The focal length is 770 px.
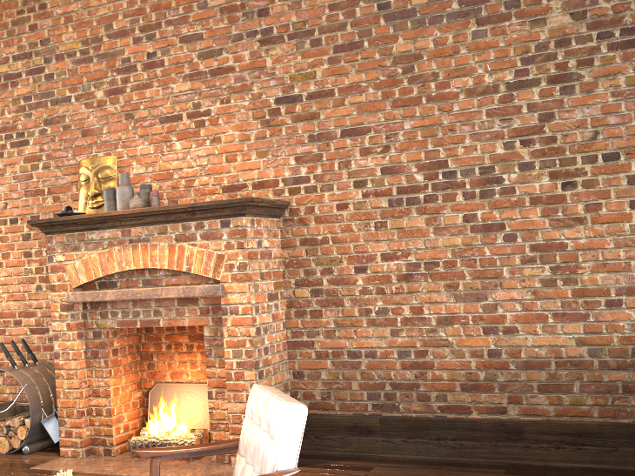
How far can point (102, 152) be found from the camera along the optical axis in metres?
6.52

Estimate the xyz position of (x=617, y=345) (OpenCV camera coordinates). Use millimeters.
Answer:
(1894, 680, 4934)

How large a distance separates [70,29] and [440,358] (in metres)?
4.19

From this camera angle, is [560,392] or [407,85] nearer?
[560,392]

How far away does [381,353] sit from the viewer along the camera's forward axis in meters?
5.54

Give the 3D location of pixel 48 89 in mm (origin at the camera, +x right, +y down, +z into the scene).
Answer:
(-2363, -1303, 6750)

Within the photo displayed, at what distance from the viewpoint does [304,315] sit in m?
5.77

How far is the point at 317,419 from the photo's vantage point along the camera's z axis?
571 centimetres

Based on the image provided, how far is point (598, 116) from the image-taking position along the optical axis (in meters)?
5.00

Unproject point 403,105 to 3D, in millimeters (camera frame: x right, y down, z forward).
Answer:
(599, -924, 5496)

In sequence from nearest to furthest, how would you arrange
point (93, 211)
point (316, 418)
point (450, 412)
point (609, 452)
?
point (609, 452), point (450, 412), point (316, 418), point (93, 211)

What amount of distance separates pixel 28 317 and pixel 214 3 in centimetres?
320

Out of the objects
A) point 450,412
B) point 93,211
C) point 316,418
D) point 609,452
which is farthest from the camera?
point 93,211

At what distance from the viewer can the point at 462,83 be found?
17.5 feet

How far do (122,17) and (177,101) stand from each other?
906mm

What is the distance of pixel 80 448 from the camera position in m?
5.92

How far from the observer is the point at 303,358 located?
5775mm

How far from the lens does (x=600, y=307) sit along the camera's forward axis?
196 inches

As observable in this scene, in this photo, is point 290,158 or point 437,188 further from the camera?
point 290,158

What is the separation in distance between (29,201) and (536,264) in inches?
173

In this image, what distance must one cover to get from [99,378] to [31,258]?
151 centimetres

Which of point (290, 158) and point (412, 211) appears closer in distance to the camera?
point (412, 211)

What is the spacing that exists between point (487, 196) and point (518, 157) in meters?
0.32
